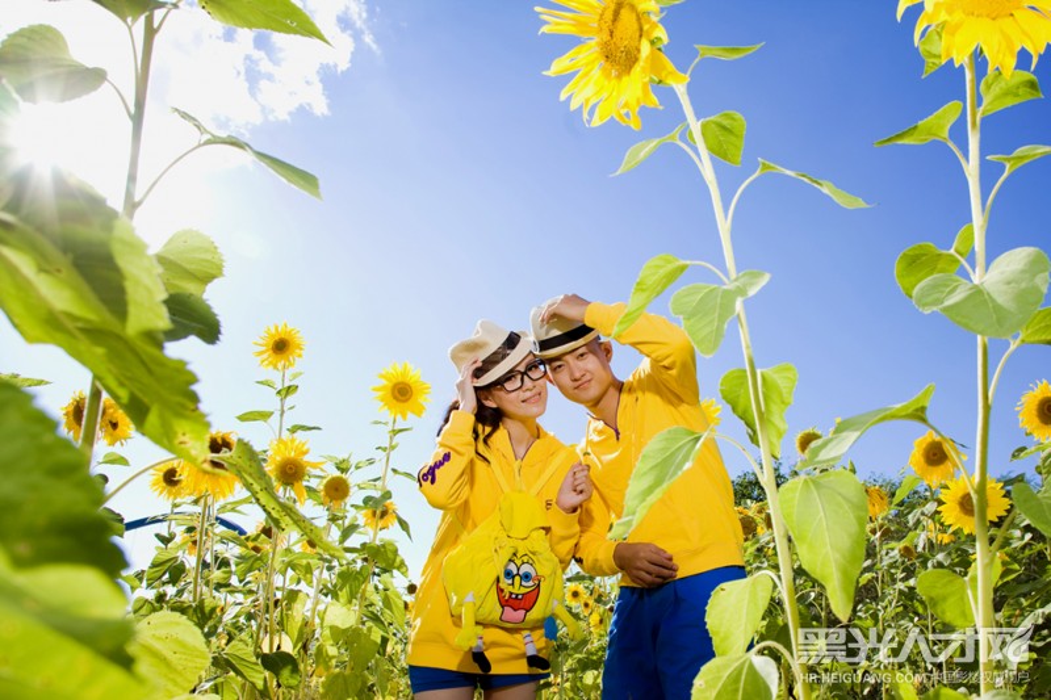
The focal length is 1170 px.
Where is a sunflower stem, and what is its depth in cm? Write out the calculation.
Position in the image: (757, 399)
Edges: (683, 89), (809, 694)
Size in the image = √((809 − 683)² + (694 − 89)²) = 618 px
Real size ≈ 90.2 cm
Distance from the camera = focal length × real size ÷ size in the image = 1170 × 90.2 ÷ 618 = 170.8 cm
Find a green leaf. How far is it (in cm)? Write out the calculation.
Position in the image: (829, 531)
Edges: (819, 474), (846, 620)
Size in the image = √((846 − 819)² + (620 − 474)²) = 148 px
Real size ≈ 20.2 cm
Distance from the camera = focal length × real size ÷ size in the image = 1170 × 20.2 ÷ 148 = 159.7 cm
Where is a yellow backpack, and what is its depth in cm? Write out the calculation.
Position in the image: (507, 574)
Edges: (486, 671), (555, 459)
Size in the image = √((555 − 486)² + (671 − 459)²) = 223 px
Real size ≈ 52.9 cm
Distance from the camera = focal length × real size ÷ size in the image = 1170 × 52.9 ÷ 223 = 277.5 cm
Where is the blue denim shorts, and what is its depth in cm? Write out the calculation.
Position in the image: (464, 679)
Edges: (409, 679), (549, 677)
Size in the image = √((549 − 409)² + (679 − 677)²) = 140 px
Real size ≈ 33.7 cm
Distance from the camera = focal length × real size ÷ size in the image = 1170 × 33.7 ÷ 140 = 281.6 cm
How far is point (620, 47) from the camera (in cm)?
195.6
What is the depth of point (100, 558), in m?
1.011
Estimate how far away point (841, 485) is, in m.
1.629
